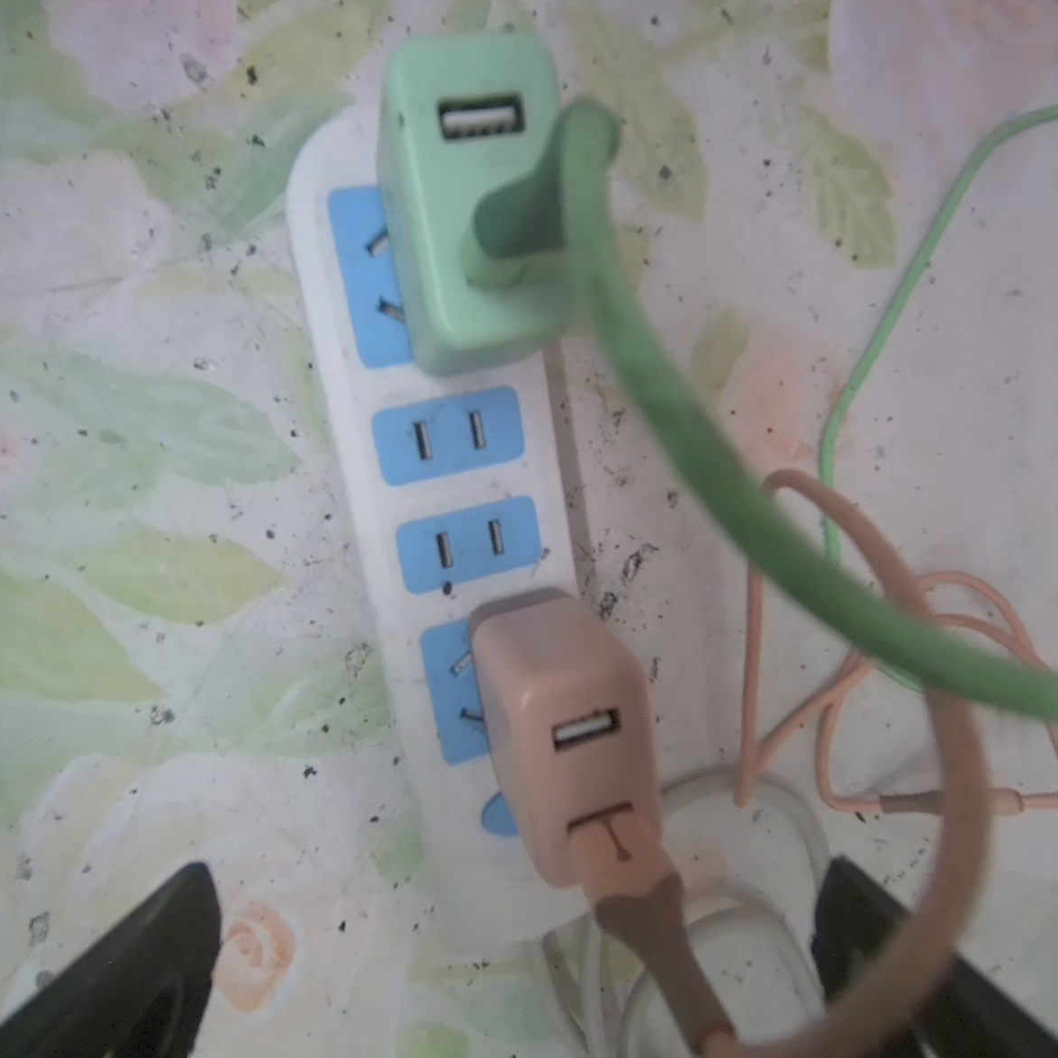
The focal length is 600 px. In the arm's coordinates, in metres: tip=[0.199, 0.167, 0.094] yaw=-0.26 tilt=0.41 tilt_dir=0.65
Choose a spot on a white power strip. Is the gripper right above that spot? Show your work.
White power strip: pixel (466, 466)
Where the gripper would land: (463, 735)
Offset right in the image ≈ 0.001 m
Offset up in the image ≈ 0.060 m
Image right, in the arm's axes = (cos(yaw), sin(yaw)) = (cos(-0.26), sin(-0.26)) = (0.966, -0.257)
Image up, in the arm's axes = (-sin(yaw), cos(yaw)) = (0.257, 0.966)
Move = offset right · image right + offset up · image up = 0.001 · (0.966, -0.257) + 0.060 · (0.257, 0.966) = (0.016, 0.058) m
Goal = tip + move = (0.199, 0.167) + (0.016, 0.058) = (0.215, 0.225) m
Length of the move = √(0.016² + 0.058²) = 0.060 m
Lined up (within 0.02 m)? 0.060 ≥ 0.02, so no
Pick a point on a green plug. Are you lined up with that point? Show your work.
Green plug: pixel (472, 204)
Where the gripper would land: (463, 735)
Offset right in the image ≈ -0.005 m
Offset up in the image ≈ 0.099 m
Image right, in the arm's axes = (cos(yaw), sin(yaw)) = (cos(-0.26), sin(-0.26)) = (0.966, -0.257)
Image up, in the arm's axes = (-sin(yaw), cos(yaw)) = (0.257, 0.966)
Move = offset right · image right + offset up · image up = -0.005 · (0.966, -0.257) + 0.099 · (0.257, 0.966) = (0.021, 0.097) m
Goal = tip + move = (0.199, 0.167) + (0.021, 0.097) = (0.220, 0.264) m
Length of the move = √(0.021² + 0.097²) = 0.099 m
Lined up (within 0.02 m)? 0.099 ≥ 0.02, so no
